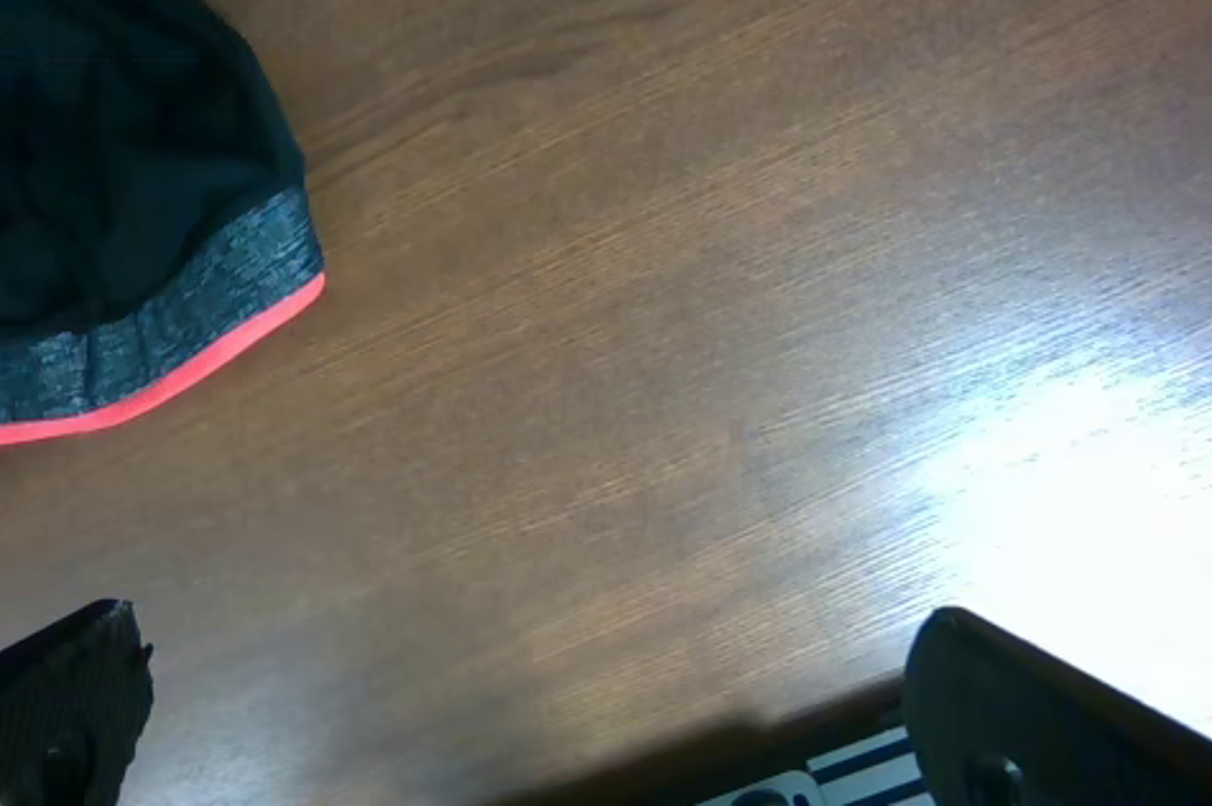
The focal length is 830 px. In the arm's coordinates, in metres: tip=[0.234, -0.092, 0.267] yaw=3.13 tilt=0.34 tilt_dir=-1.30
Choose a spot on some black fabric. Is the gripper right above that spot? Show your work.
Black fabric: pixel (3, 105)
Going straight down, the gripper lands at: (588, 356)
Offset right in the image ~ -0.256 m
Offset up in the image ~ 0.107 m
Image right, in the arm's axes = (cos(yaw), sin(yaw)) = (cos(3.13), sin(3.13)) = (-1.000, 0.012)
Image up, in the arm's axes = (-sin(yaw), cos(yaw)) = (-0.012, -1.000)
Move = offset right * image right + offset up * image up = -0.256 * (-1.000, 0.012) + 0.107 * (-0.012, -1.000) = (0.255, -0.110) m
Target = tip + move = (0.234, -0.092) + (0.255, -0.110) = (0.489, -0.202) m
Distance to move = sqrt(0.255**2 + (-0.110)**2) = 0.278 m
Lined up (within 0.02 m)? 0.278 >= 0.02, so no
